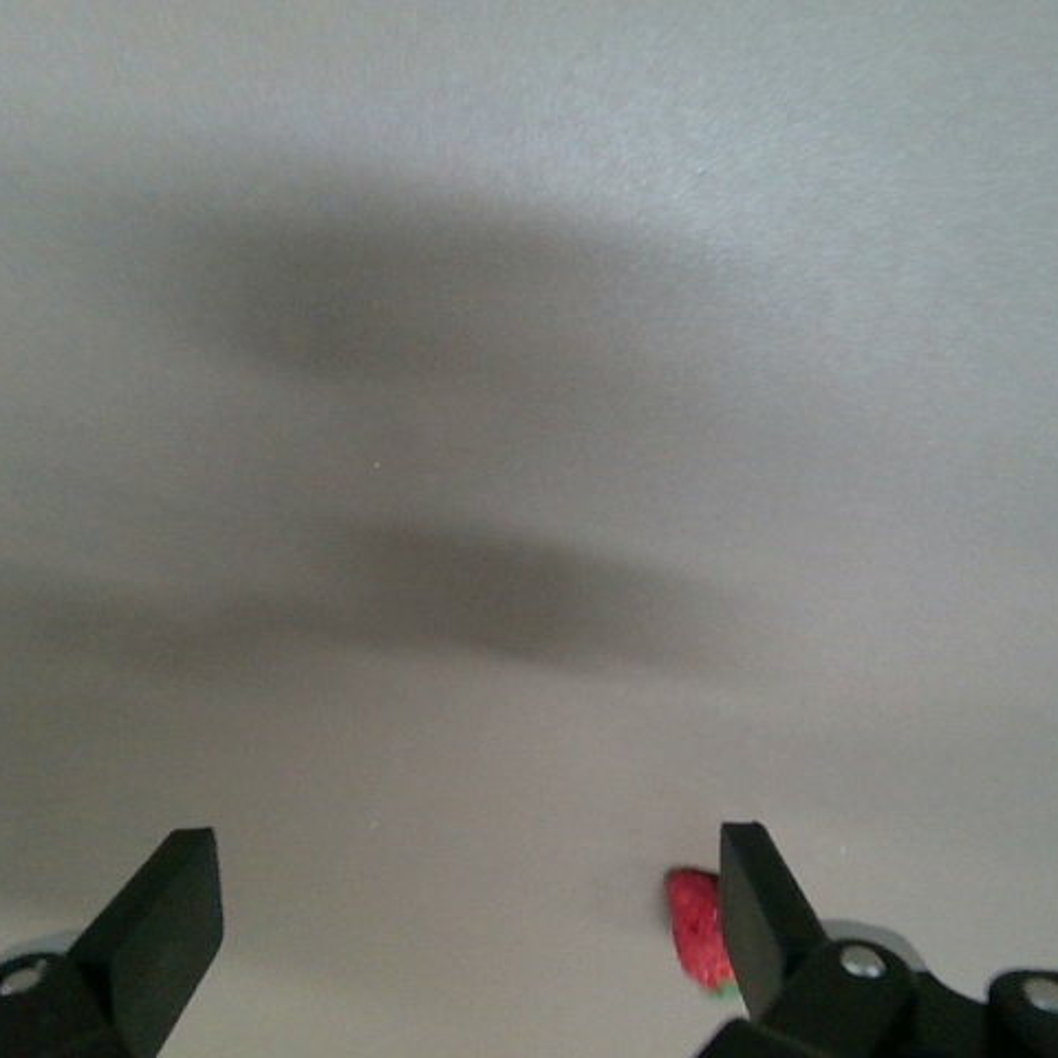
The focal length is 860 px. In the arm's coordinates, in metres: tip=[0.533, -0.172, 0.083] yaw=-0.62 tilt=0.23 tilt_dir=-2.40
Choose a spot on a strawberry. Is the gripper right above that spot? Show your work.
Strawberry: at (691, 887)
Where the gripper would land: (501, 643)
Gap right in the picture ≈ 0.059 m
Gap up in the picture ≈ -0.086 m
Picture right, in the arm's axes = (cos(yaw), sin(yaw)) = (cos(-0.62), sin(-0.62)) = (0.814, -0.581)
Picture up, in the arm's axes = (-sin(yaw), cos(yaw)) = (0.581, 0.814)
Move = gap right × picture right + gap up × picture up = 0.059 × (0.814, -0.581) + (-0.086) × (0.581, 0.814) = (-0.002, -0.104) m
Goal = tip + move = (0.533, -0.172) + (-0.002, -0.104) = (0.531, -0.276) m
Distance to move = √((-0.002)² + (-0.104)²) = 0.104 m
Lined up (within 0.02 m)? 0.104 ≥ 0.02, so no
